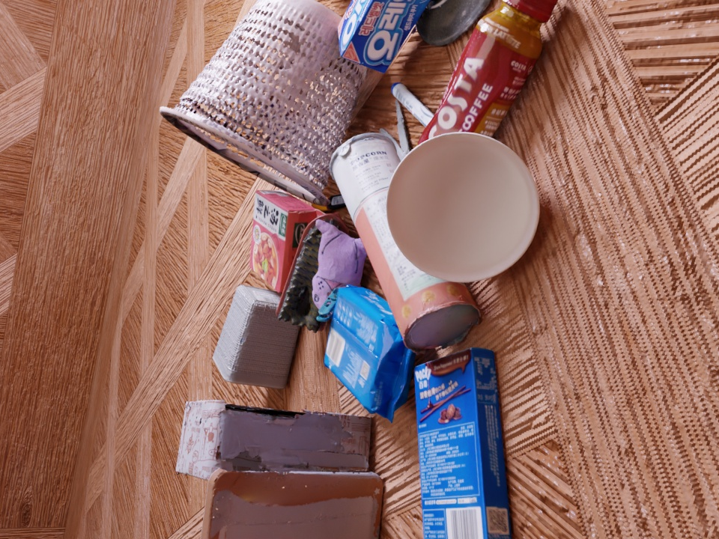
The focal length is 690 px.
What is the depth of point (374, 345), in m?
0.659
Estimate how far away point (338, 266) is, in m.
0.754
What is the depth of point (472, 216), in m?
0.525
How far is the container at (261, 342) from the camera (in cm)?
93.7
